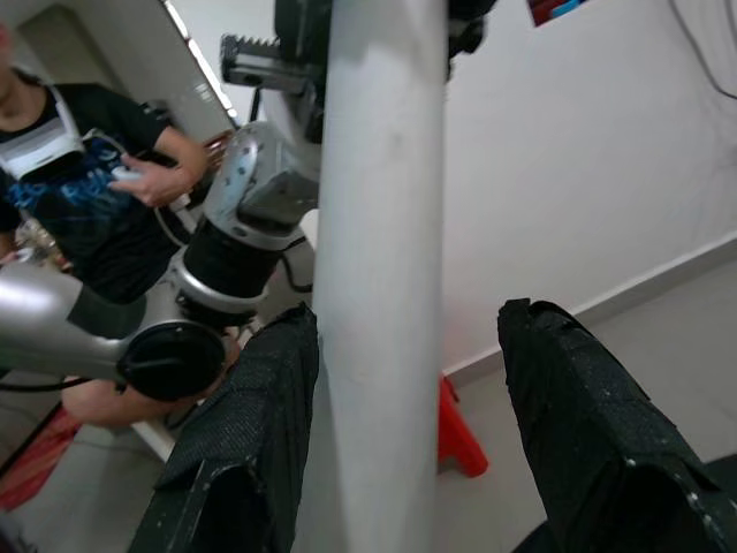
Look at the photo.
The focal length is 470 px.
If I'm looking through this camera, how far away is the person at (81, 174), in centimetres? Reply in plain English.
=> The depth of the person at (81, 174) is 100.4 centimetres.
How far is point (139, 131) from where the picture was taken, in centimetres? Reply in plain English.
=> Point (139, 131) sits 102.6 centimetres from the camera.
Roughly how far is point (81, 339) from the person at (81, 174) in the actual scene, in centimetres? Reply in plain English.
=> Measured in 3D, the distance from point (81, 339) to the person at (81, 174) is 89.0 centimetres.
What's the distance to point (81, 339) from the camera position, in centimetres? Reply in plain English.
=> The camera sees point (81, 339) at a depth of 28.5 centimetres.
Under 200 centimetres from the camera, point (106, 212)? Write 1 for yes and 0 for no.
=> 1
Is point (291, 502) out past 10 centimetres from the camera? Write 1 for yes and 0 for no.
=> 0
